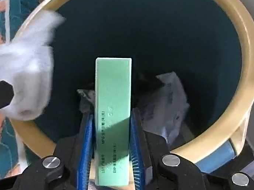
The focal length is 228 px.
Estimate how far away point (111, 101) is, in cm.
11.0
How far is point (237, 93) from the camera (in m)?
0.15
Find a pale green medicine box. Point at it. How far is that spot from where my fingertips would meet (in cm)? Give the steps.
Where the fingertips would meet: at (114, 125), depth ≈ 12.9 cm
Pale green medicine box: at (114, 88), depth ≈ 11.1 cm
Ahead = object depth − fingertip depth = 11.1 − 12.9 = -1.8 cm
Right of the fingertips ≈ 0.0 cm
Down from the fingertips ≈ -2.4 cm
Total distance = √(ahead² + right² + down²) = √((-1.8)² + 0.0² + (-2.4)²) = 3.0 cm
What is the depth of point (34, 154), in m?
0.19
